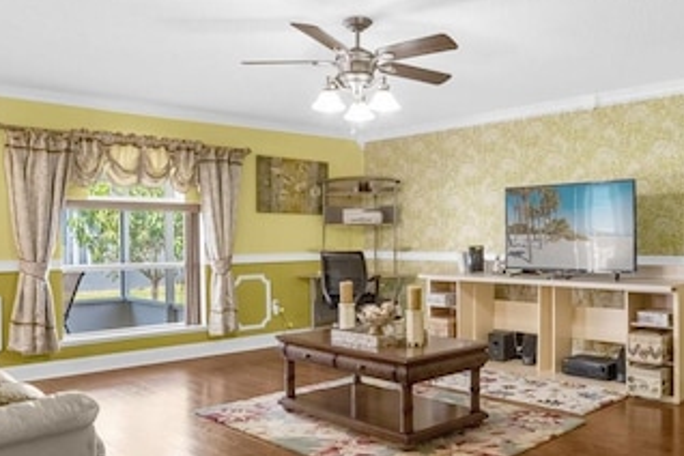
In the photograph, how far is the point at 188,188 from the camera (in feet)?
21.2

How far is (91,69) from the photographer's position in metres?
5.08

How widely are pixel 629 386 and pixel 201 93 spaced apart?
4.13 metres

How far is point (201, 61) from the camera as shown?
4705 millimetres

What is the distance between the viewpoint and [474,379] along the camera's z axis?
3.82 meters

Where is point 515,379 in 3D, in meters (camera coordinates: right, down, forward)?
(1.36, 1.18, 4.91)

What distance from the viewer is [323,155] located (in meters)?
7.42

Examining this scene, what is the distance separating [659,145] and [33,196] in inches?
197

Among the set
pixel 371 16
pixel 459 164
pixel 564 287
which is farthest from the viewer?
pixel 459 164

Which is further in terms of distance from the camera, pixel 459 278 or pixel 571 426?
pixel 459 278

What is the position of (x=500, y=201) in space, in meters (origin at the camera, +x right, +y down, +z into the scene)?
(1.54, -0.26, 6.11)

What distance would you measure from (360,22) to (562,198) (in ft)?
8.22

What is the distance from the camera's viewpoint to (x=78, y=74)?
522 centimetres

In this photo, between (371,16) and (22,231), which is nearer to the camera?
(371,16)

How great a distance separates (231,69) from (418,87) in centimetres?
144

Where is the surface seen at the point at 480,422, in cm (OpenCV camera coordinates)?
(84, 116, 379)

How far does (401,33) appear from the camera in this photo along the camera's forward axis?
3828 mm

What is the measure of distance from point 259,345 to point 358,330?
2966 millimetres

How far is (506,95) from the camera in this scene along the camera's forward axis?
5498mm

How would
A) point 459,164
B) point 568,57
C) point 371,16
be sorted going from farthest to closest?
point 459,164 > point 568,57 > point 371,16

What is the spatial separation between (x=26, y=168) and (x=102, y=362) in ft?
5.57

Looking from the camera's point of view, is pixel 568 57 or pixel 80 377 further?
pixel 80 377

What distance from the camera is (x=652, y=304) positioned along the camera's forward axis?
467 cm
